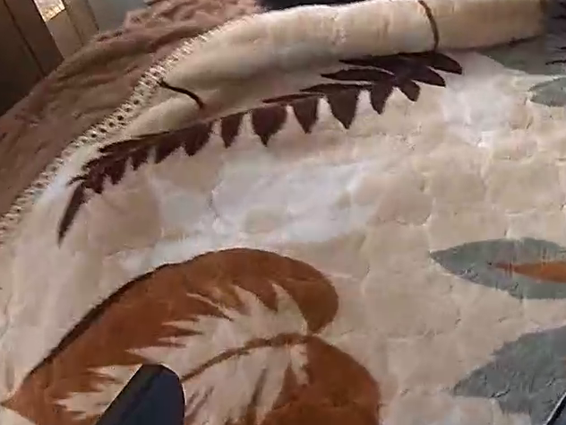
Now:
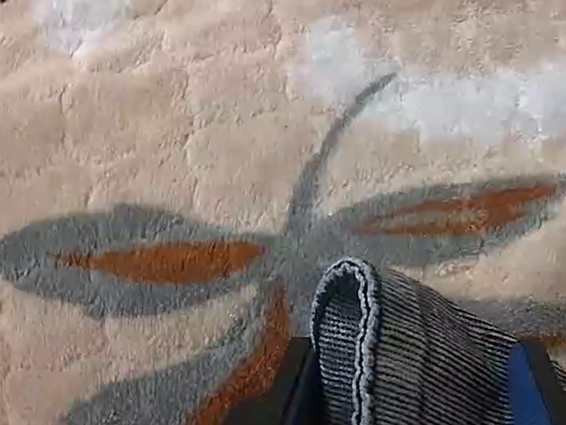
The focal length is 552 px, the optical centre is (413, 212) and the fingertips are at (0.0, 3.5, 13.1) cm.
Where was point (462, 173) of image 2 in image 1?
out of view
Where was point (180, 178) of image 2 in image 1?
[562, 227]
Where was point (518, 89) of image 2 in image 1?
out of view
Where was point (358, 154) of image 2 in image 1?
out of view
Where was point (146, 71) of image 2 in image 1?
[532, 163]
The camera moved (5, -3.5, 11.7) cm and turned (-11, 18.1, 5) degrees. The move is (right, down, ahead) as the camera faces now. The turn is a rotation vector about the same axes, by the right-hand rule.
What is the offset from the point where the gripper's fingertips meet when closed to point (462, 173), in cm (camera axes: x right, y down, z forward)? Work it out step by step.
Same point in image 1: out of view, so can't triangulate
Depth ≈ 15.6 cm
Right of the camera = (x − centre x) × depth ÷ focal length = (462 − 413) × 15.6 ÷ 552 = 1.4 cm
Down from the camera = (y − centre y) × depth ÷ focal length = (173 − 212) × 15.6 ÷ 552 = -1.1 cm
From the fingertips = (right, down, depth) − fingertips = (1.4, -1.1, 15.6) − (0.0, 3.5, 13.1) = (1.4, -4.6, 2.5) cm
Between the fingers? no
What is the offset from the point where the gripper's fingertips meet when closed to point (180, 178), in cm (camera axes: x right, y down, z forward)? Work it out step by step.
Same point in image 1: (562, 227)
Lens distortion: too large to triangulate
Depth ≈ 13.9 cm
Right of the camera ≈ -6.3 cm
Down from the camera ≈ -0.9 cm
From the fingertips = (right, down, depth) − fingertips = (-6.3, -0.9, 13.9) − (0.0, 3.5, 13.1) = (-6.3, -4.4, 0.8) cm
Between the fingers? no
